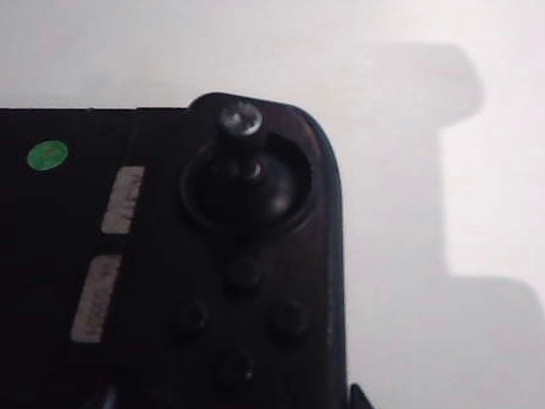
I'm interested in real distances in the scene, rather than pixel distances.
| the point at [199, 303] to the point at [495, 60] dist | 13.9 cm |
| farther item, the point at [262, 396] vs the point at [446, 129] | the point at [446, 129] |
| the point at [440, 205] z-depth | 16.0 cm |
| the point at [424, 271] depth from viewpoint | 15.0 cm |
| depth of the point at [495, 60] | 18.7 cm |
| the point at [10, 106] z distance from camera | 18.9 cm |
